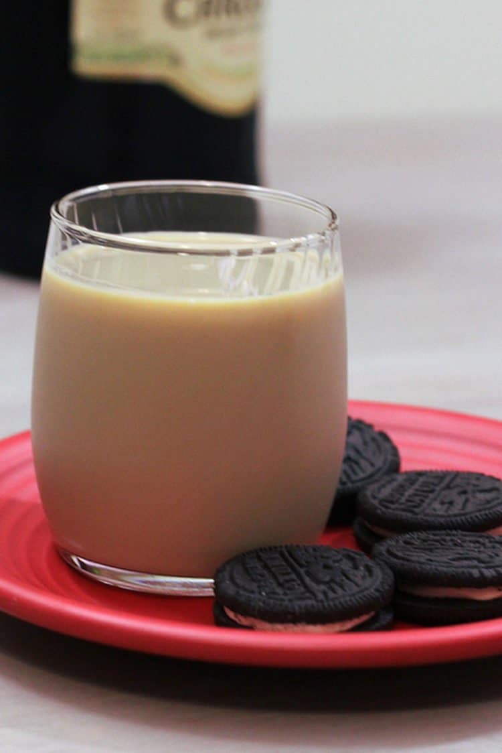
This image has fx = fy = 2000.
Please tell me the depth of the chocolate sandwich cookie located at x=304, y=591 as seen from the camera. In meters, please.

0.477

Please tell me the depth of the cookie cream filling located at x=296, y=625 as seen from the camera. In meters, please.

0.469

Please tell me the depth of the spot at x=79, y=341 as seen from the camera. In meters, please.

0.520

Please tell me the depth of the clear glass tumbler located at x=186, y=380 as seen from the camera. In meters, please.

0.507

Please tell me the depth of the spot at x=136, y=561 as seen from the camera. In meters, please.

0.525

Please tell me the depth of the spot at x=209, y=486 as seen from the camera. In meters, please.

0.515

